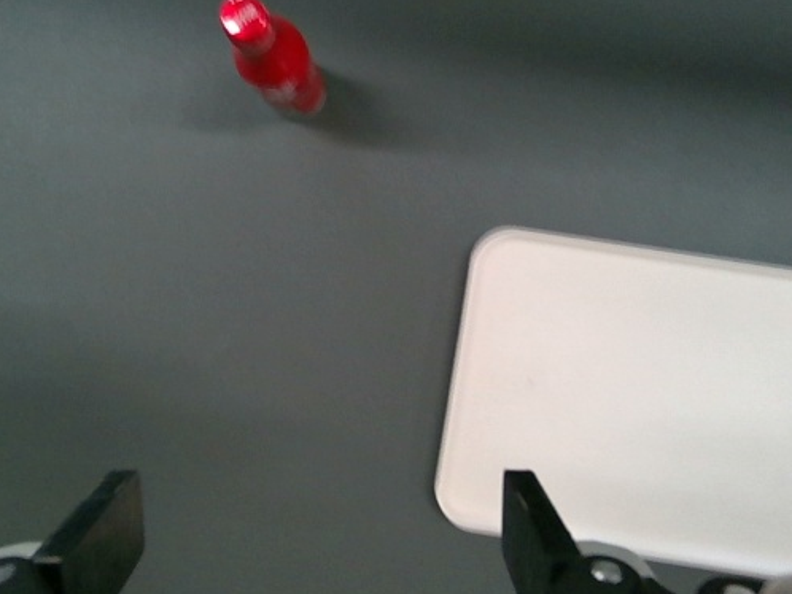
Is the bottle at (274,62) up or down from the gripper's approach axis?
Up.
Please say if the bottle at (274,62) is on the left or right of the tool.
Left.
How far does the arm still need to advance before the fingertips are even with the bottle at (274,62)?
About 26.4 cm.
